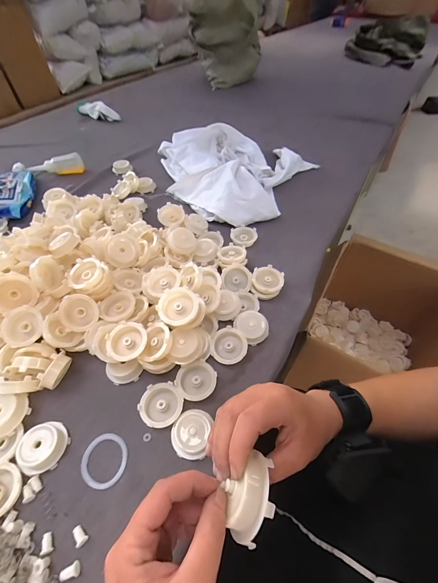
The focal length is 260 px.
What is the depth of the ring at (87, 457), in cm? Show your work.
Edge pixels: (104, 433), (104, 490)
Actual size ≈ 6.7 cm
Size in the image = 490 - 433 = 57 px
Depth = focal length * actual size / size in the image = 260 * 6.7 / 57 = 30.6 cm
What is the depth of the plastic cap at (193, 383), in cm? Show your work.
Edge pixels: (174, 381), (216, 380)
Actual size ≈ 5.8 cm
Size in the image = sqrt((216 - 174)^2 + (381 - 380)^2) = 42 px
Depth = focal length * actual size / size in the image = 260 * 5.8 / 42 = 35.9 cm
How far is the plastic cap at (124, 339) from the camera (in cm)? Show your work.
Edge pixels: (106, 342), (146, 342)
Actual size ≈ 5.6 cm
Size in the image = 146 - 106 = 40 px
Depth = focal length * actual size / size in the image = 260 * 5.6 / 40 = 36.4 cm
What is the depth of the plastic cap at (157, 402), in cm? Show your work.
Edge pixels: (160, 383), (160, 429)
Actual size ≈ 6.0 cm
Size in the image = 429 - 383 = 46 px
Depth = focal length * actual size / size in the image = 260 * 6.0 / 46 = 33.9 cm
